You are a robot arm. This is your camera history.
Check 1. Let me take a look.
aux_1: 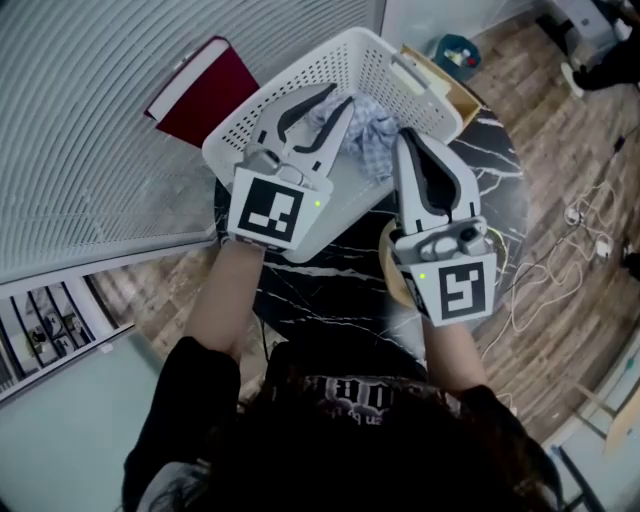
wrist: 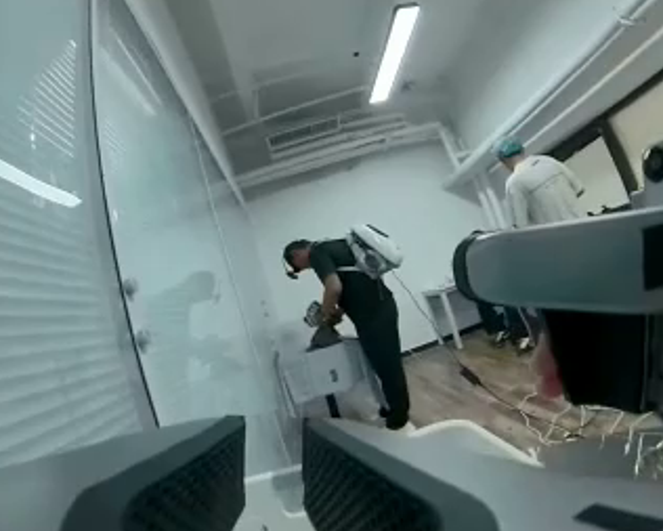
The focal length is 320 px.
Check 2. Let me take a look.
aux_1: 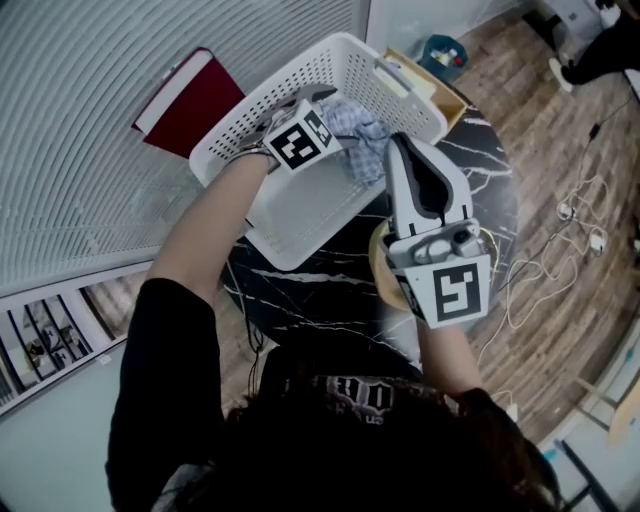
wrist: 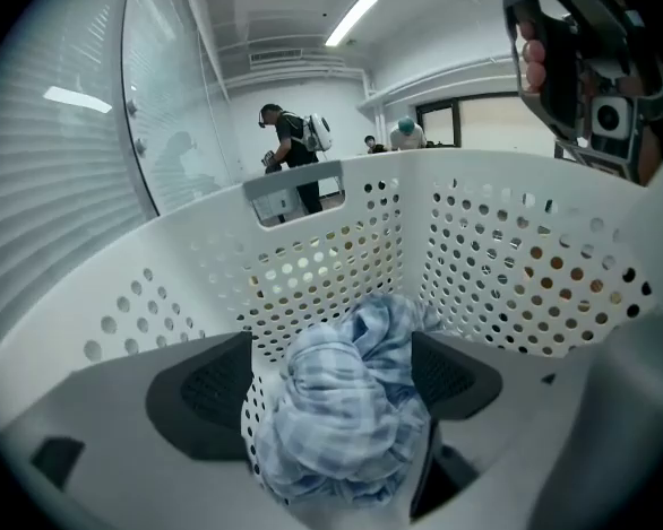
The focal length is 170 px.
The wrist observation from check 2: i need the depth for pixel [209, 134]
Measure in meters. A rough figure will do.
0.8
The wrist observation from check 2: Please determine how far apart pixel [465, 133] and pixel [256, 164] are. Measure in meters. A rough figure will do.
4.5
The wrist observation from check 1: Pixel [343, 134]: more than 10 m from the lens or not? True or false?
false
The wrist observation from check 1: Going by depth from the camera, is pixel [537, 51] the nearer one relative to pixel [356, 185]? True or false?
true
